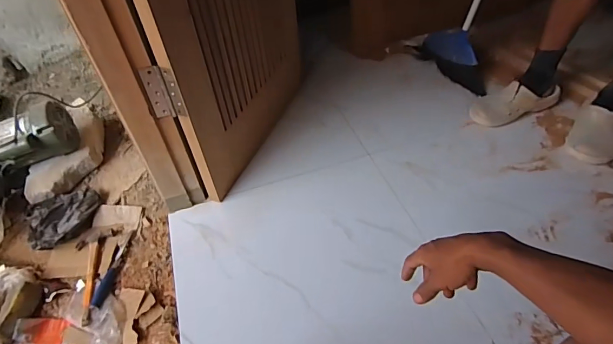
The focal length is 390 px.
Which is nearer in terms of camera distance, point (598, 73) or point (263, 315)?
point (263, 315)

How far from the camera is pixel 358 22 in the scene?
1.481 metres

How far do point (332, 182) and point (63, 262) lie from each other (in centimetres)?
73.1

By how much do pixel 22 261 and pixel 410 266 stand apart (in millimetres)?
973

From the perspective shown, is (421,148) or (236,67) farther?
(421,148)

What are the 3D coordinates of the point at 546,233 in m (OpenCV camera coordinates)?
(0.557, 0.142, 0.940)

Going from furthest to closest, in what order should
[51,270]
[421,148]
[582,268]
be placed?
[421,148], [51,270], [582,268]

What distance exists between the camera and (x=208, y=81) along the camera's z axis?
2.970 feet

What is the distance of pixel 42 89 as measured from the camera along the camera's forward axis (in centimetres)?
146.8

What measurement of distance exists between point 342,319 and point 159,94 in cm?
61.4

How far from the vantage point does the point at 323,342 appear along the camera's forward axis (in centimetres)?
80.5

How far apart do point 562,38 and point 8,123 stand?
1.512m

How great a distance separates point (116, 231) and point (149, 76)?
19.23 inches

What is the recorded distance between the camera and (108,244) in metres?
1.033

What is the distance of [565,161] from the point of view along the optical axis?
3.484 ft

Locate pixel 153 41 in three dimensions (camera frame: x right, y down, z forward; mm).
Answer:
(-295, -251, 746)

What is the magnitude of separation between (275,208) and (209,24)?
0.474 m

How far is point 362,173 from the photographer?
3.575 ft

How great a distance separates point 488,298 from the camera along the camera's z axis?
0.828 m

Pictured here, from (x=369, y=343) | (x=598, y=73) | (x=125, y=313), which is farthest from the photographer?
(x=598, y=73)

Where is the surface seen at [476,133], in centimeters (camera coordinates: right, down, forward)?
(49.7, -11.2, 117.5)

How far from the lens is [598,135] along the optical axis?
3.521 ft

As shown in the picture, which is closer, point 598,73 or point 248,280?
point 248,280
